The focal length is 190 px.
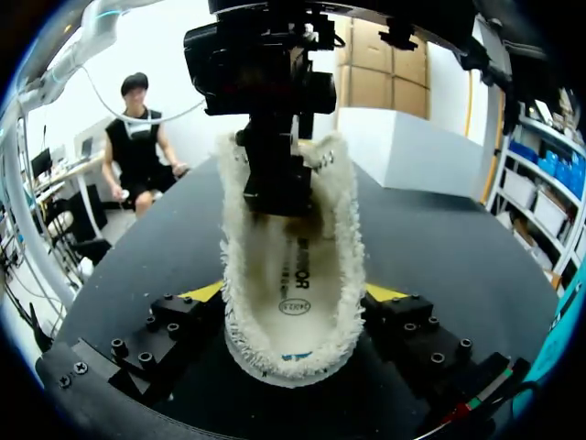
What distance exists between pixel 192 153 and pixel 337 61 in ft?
4.628

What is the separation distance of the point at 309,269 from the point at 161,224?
19.6 centimetres

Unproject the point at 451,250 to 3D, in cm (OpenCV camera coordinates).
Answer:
(18.8, 3.9, 17.4)

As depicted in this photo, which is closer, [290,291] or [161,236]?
[290,291]

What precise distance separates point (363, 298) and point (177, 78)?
73.45 inches

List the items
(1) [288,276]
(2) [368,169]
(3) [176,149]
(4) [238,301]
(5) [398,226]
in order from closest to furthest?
(4) [238,301]
(1) [288,276]
(5) [398,226]
(2) [368,169]
(3) [176,149]

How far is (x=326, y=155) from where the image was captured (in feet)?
0.396

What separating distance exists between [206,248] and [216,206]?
87 millimetres

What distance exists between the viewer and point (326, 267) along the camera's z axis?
11.0 cm

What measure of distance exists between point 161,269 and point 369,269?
0.603 feet

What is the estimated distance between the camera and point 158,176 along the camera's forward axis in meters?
1.056

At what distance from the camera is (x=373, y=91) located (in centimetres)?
109.9

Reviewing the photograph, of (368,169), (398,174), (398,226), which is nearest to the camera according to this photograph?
(398,226)

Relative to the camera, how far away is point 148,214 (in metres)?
0.220

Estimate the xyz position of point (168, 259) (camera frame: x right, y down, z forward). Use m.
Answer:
(-0.117, 0.039, 0.151)

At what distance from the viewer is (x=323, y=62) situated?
1.114m

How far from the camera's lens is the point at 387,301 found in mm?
82

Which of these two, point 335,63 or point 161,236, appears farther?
point 335,63

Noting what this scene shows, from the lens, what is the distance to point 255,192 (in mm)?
104

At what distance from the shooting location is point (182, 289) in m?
0.126

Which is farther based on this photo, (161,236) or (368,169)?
(368,169)

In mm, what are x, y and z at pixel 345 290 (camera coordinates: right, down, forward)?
(24, 33, 84)

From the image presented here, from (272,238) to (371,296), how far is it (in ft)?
0.222
